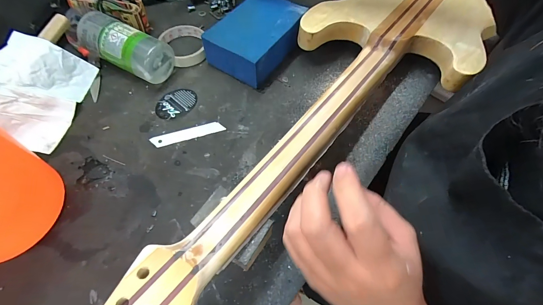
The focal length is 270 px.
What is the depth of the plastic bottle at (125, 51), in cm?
40.7
